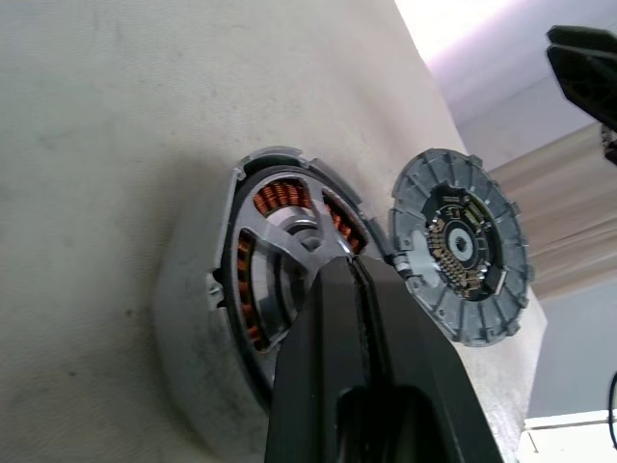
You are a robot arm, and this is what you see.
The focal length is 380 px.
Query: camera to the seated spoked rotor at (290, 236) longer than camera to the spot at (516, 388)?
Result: no
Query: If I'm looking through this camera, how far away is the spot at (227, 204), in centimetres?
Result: 10.1 cm
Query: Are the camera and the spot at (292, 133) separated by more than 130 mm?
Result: yes
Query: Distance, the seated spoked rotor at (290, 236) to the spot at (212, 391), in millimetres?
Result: 50 mm
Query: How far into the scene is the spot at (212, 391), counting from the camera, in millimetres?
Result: 88 mm
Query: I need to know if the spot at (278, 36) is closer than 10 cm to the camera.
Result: no
